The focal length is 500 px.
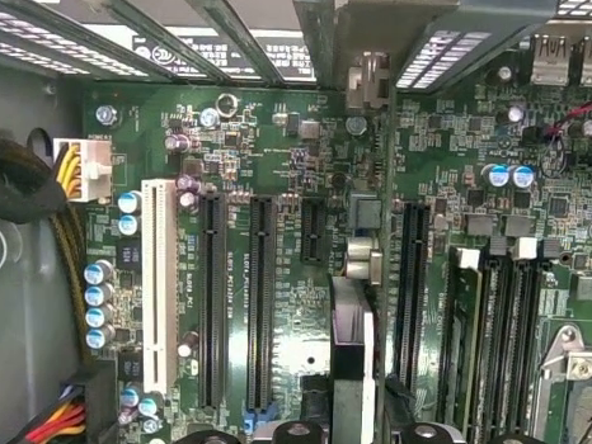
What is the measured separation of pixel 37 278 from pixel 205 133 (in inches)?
3.35

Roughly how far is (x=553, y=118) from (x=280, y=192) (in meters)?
0.113

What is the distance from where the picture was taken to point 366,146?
201mm

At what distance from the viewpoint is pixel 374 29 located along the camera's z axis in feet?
0.356

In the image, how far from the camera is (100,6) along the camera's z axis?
0.105 m

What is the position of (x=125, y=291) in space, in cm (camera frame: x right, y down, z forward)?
(-7.2, 2.9, 21.5)

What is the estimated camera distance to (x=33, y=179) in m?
0.170

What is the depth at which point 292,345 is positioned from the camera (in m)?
0.212

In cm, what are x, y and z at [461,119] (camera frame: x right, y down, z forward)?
(6.6, -4.1, 19.6)

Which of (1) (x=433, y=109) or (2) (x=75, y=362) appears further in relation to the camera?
(2) (x=75, y=362)

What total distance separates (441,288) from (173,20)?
145mm

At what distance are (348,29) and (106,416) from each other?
183 mm

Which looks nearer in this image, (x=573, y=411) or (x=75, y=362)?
(x=573, y=411)

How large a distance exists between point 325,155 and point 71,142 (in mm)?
94

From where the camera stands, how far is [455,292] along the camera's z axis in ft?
0.668

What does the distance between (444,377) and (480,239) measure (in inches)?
2.41

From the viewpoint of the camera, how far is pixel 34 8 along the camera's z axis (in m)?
0.110

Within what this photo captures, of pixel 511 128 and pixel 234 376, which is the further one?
pixel 234 376

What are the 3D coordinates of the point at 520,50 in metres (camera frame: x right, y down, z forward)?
(0.077, -0.059, 0.167)

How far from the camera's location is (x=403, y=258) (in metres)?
0.202

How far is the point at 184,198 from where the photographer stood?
199 mm
